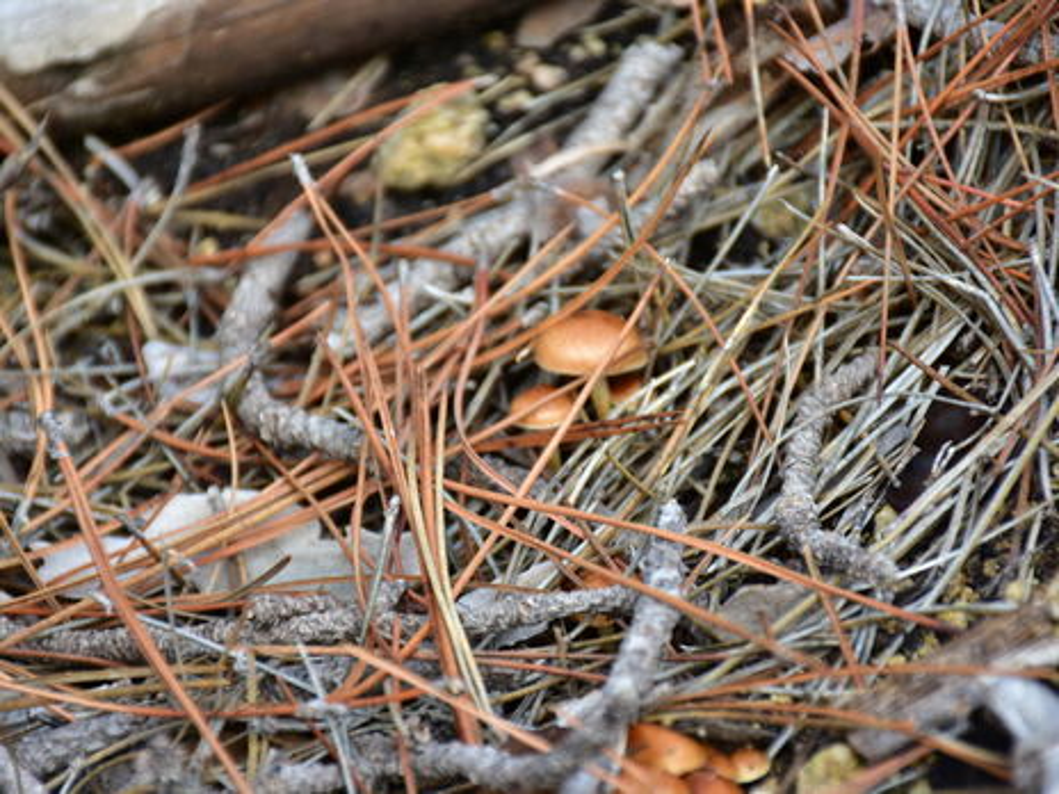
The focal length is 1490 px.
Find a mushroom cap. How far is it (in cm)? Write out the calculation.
Pixel: (589, 345)
Endpoints: (535, 345), (644, 345)
Apparent size = 644 - 535 = 109 px
True size ≈ 2.5 cm
Depth = focal length × true size / apparent size = 1490 × 2.5 / 109 = 34.2 cm
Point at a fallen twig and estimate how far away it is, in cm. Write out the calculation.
Pixel: (806, 477)
Endpoints: (822, 382), (829, 566)
Apparent size = √((829 - 822)² + (566 - 382)²) = 184 px
True size ≈ 3.7 cm
Depth = focal length × true size / apparent size = 1490 × 3.7 / 184 = 30.0 cm
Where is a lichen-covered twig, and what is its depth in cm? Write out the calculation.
Pixel: (247, 341)
Endpoints: (265, 240), (295, 446)
Apparent size = √((295 - 265)² + (446 - 240)²) = 208 px
True size ≈ 5.0 cm
Depth = focal length × true size / apparent size = 1490 × 5.0 / 208 = 35.8 cm
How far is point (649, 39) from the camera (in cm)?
39.3
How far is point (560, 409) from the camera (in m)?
0.336
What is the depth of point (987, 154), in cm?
34.4
